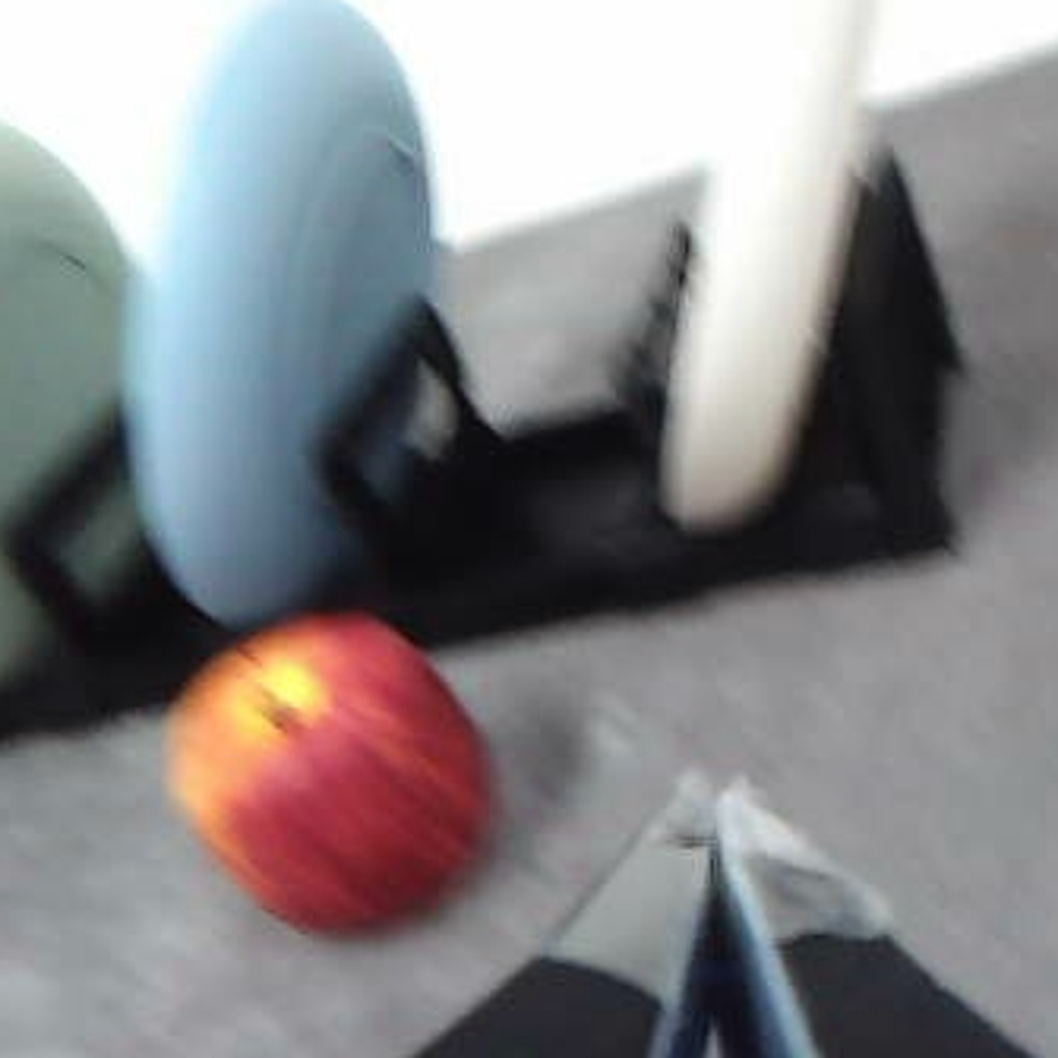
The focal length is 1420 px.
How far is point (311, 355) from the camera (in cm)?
40.3
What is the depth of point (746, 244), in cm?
32.5
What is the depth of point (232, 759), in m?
0.335
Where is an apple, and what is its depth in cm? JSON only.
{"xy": [330, 762], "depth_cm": 33.0}
